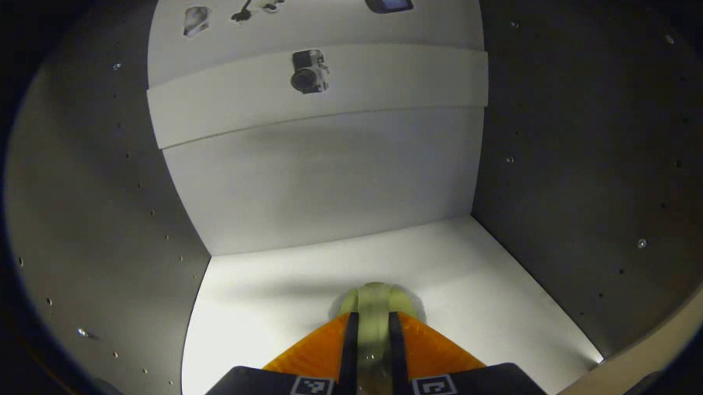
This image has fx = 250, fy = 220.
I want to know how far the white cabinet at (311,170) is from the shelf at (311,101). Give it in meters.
0.078 m

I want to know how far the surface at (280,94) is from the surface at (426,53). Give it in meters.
0.147 m

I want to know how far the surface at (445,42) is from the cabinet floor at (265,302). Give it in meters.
0.345 m

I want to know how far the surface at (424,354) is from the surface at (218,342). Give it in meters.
0.187 m

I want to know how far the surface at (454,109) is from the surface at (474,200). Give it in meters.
0.138 m

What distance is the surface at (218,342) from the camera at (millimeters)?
Approximately 164 mm.

